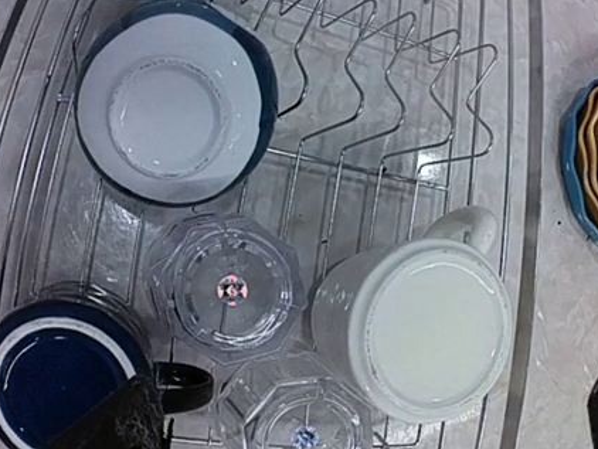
tool tip to the large cream mug @ (x=413, y=322) = 15 centimetres
